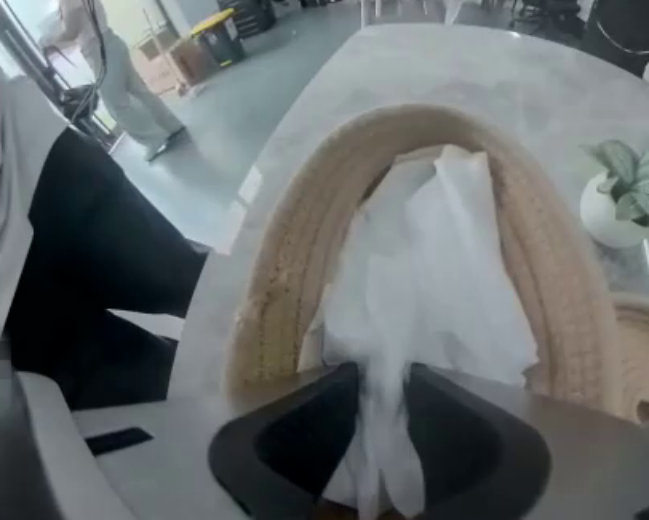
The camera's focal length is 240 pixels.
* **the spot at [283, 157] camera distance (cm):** 23.1
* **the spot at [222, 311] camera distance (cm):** 18.6
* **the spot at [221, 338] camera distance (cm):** 17.8
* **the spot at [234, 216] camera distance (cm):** 21.9
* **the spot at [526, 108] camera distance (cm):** 17.4
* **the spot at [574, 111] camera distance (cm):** 15.5
